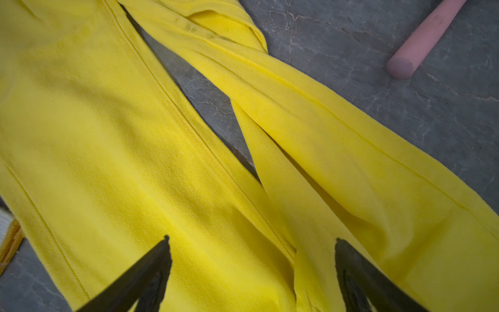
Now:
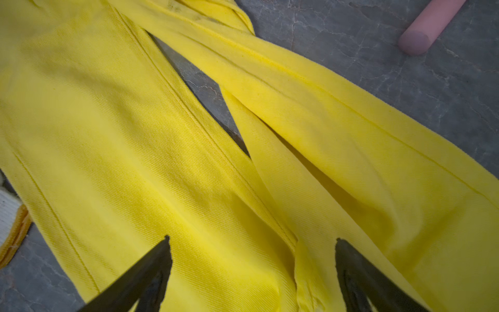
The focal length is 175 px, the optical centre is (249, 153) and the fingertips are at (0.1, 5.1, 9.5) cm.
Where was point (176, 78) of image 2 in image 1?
[178, 93]
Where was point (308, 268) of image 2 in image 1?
[307, 278]
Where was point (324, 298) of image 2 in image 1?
[323, 307]
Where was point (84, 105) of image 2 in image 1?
[83, 119]
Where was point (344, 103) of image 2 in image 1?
[342, 120]
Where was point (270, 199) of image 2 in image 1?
[270, 212]
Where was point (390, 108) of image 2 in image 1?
[381, 126]
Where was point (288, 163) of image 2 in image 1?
[292, 176]
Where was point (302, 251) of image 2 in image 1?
[301, 261]
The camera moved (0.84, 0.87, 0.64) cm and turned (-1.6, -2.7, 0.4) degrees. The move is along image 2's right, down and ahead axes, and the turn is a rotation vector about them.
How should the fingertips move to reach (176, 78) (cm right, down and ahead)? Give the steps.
In image 1: (178, 93)
Lens distortion: small
Corrected for the turn = (178, 93) rotated by (1.6, 2.7, -0.4) degrees = (186, 89)
Shift in y = 89 - 78 = 11 px
Pixels from centre = 89 - 153 = -64 px
Depth = (focal length * move down - pixels from centre * move ahead) / shift = (175 * 0.87 - (-64) * 0.64) / 11 = (152.25 - (-40.96)) / 11 = 193.21 / 11 = 17.6 cm
Right of the camera ~ -7.3 cm
Down from the camera ~ -7.0 cm
From the fingertips = (right, down, depth) - fingertips = (-7.3, -7.0, 17.6) - (0.1, 5.1, 9.5) = (-7.4, -12.1, 8.1) cm
Between the fingers? no
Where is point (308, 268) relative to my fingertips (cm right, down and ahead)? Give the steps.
In image 1: (307, 278)
Lens distortion: small
Corrected for the turn = (307, 278) rotated by (1.6, 2.7, -0.4) degrees = (316, 272)
Shift in x = 316 - 308 = 8 px, too small to triangulate
Depth by eye ~ 14.3 cm
Right of the camera ~ 4.8 cm
Down from the camera ~ 8.8 cm
From the fingertips = (right, down, depth) - fingertips = (4.8, 8.8, 14.3) - (0.1, 5.1, 9.5) = (4.7, 3.7, 4.8) cm
Between the fingers? no
